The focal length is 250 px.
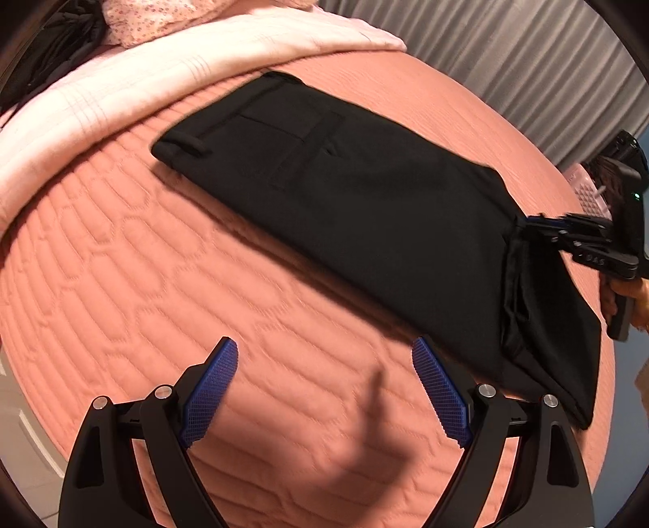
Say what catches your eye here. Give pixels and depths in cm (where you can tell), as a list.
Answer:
- pale pink blanket [121, 94]
- salmon quilted bed [142, 284]: 11.6 cm

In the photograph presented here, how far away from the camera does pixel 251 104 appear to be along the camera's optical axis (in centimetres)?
18.0

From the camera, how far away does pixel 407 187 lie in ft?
0.63

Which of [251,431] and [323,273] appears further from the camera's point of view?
[323,273]

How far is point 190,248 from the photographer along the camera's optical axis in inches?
5.33

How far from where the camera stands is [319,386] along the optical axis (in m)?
0.12

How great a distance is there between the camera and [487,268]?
0.19m

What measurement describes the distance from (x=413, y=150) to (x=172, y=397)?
268 millimetres

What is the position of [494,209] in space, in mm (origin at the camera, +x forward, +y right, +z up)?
(239, 194, 75)

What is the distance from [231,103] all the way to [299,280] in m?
0.17

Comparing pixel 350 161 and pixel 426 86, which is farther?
pixel 426 86

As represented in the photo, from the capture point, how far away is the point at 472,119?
0.47 m

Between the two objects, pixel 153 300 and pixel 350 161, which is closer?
pixel 153 300

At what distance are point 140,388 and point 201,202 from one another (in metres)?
0.12

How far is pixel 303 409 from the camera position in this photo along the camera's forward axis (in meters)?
0.12

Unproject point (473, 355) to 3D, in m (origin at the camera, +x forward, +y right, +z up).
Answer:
(0.150, 0.103, -0.058)

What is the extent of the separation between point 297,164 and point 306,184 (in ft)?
0.06

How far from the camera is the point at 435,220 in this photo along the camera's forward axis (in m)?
0.19
